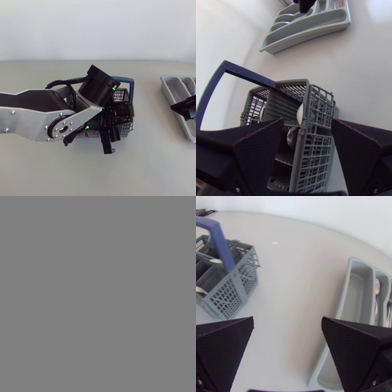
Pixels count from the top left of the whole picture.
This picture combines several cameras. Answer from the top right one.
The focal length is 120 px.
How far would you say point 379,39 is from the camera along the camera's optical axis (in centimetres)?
21.2

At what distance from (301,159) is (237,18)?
0.875 meters

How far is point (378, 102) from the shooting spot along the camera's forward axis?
0.185m

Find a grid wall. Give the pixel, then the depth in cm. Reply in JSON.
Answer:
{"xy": [317, 125], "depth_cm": 15.3}

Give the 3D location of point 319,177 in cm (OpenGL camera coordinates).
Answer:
(3.4, -11.9, -15.5)

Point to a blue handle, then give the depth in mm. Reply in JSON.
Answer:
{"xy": [209, 92], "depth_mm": 116}

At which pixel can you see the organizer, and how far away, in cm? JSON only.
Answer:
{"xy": [300, 24], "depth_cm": 38.3}

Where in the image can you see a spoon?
[299, 113]

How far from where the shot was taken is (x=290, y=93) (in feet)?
0.683

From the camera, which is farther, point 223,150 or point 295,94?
point 295,94

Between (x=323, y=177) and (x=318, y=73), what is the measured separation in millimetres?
234

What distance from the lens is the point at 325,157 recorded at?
0.171 metres

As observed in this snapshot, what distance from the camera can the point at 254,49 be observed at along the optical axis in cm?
67.7

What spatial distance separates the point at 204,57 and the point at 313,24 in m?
0.573

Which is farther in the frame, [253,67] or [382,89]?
[253,67]

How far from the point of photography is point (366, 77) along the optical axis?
0.215m

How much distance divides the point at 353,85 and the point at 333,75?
0.055 metres

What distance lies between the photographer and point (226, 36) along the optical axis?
60.2 cm

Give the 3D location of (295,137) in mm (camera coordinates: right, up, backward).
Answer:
(1, -46, -136)

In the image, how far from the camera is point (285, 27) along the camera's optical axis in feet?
1.348

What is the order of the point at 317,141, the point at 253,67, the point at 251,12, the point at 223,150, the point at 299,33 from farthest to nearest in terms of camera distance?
1. the point at 251,12
2. the point at 253,67
3. the point at 299,33
4. the point at 317,141
5. the point at 223,150
